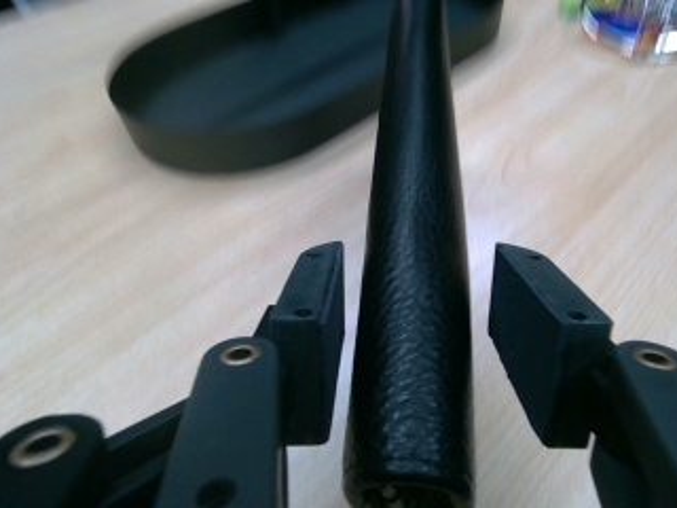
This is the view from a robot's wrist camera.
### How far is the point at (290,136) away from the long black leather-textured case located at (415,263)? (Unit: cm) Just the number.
17.6

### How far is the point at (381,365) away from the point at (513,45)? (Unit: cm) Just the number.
32.9

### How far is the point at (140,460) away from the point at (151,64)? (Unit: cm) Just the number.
31.3

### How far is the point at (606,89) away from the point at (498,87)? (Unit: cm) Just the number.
6.9

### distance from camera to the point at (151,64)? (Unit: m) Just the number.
0.318

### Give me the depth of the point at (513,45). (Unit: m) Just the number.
0.331

